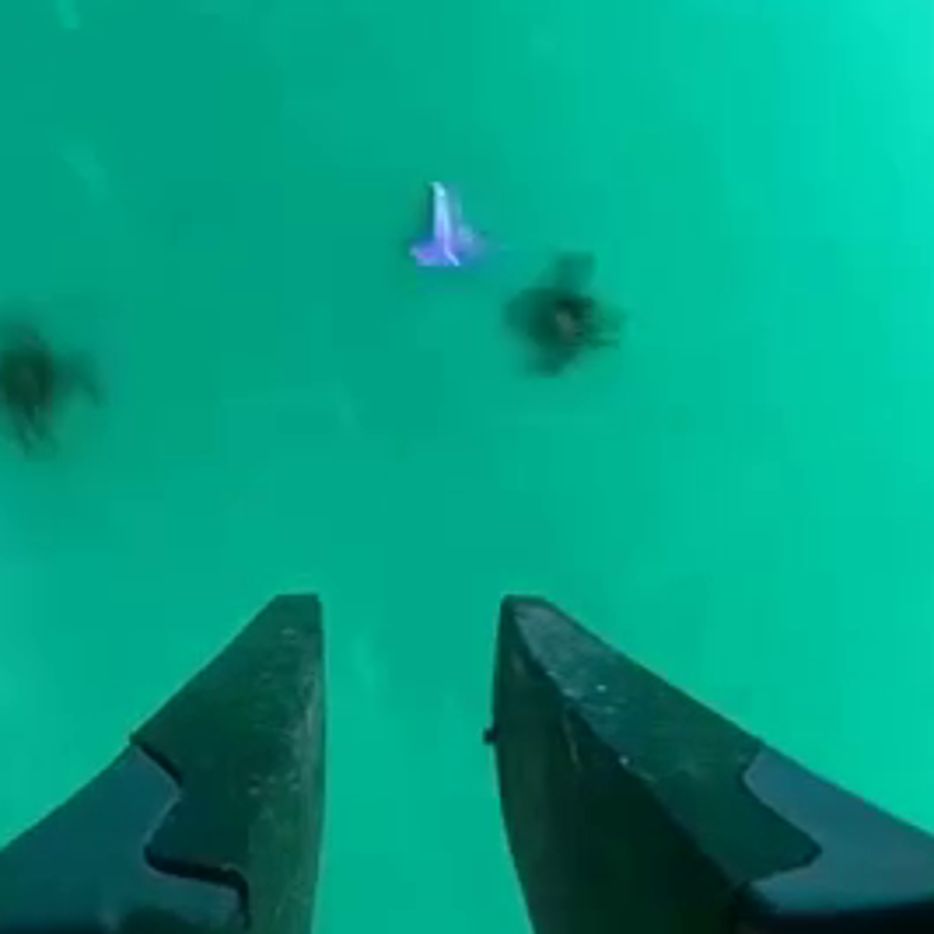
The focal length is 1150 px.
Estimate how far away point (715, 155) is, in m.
0.319
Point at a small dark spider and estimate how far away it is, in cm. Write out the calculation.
Position in the image: (568, 323)
Edge pixels: (518, 334), (593, 297)
Span in the image = sqrt((593 - 518)^2 + (334 - 297)^2) = 84 px
Real span ≈ 2.4 cm
Depth = focal length * real span / span in the image = 1150 * 2.4 / 84 = 32.9 cm
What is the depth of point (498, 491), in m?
0.321
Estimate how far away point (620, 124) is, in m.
0.311
